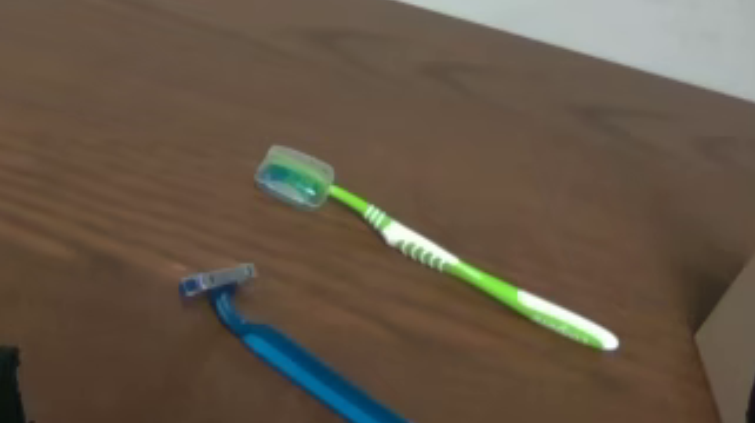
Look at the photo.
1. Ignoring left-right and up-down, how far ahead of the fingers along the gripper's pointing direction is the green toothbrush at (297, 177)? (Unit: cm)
25 centimetres
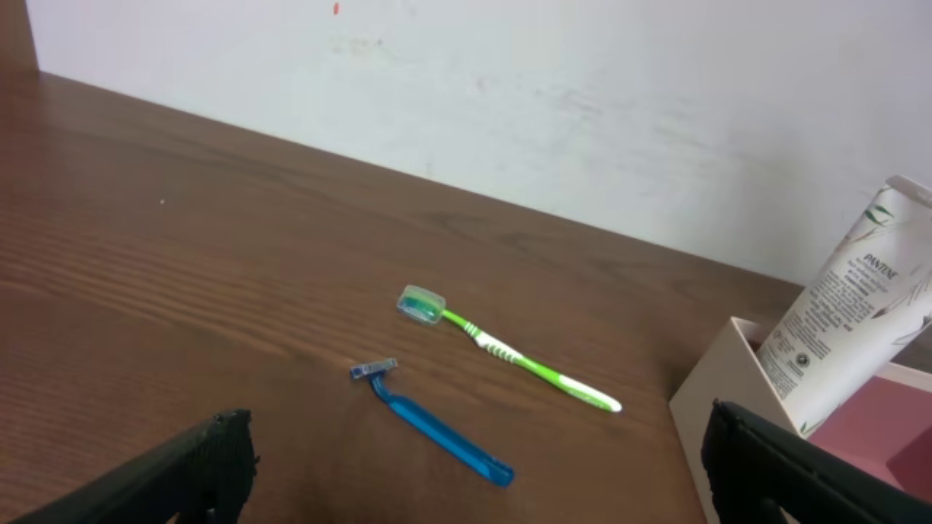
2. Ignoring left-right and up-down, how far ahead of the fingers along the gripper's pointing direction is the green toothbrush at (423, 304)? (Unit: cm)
25 centimetres
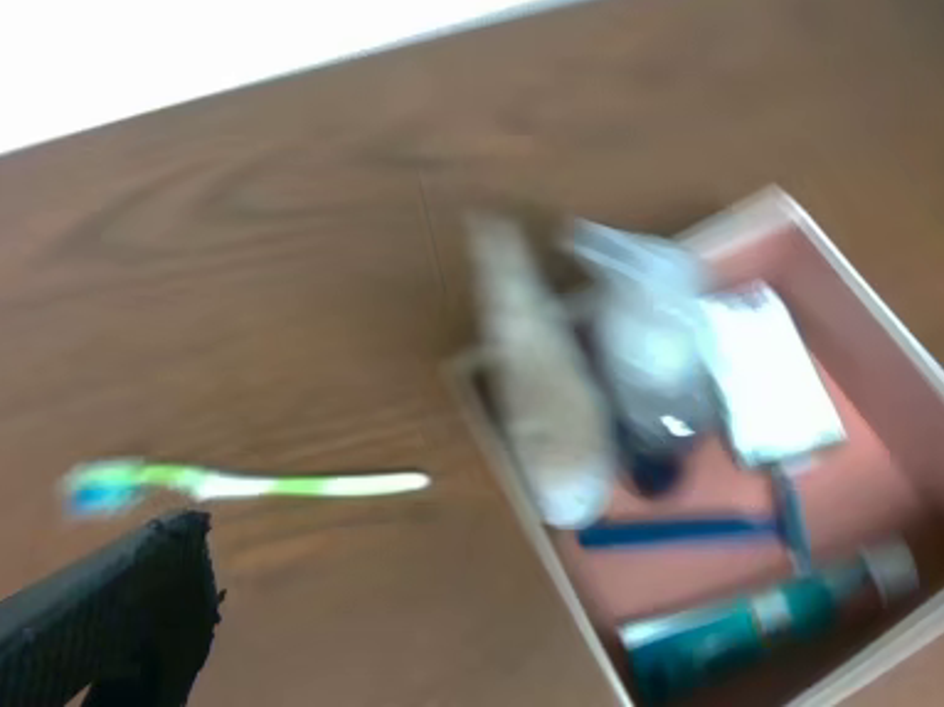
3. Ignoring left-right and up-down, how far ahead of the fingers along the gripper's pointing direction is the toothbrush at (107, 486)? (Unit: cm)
26 centimetres
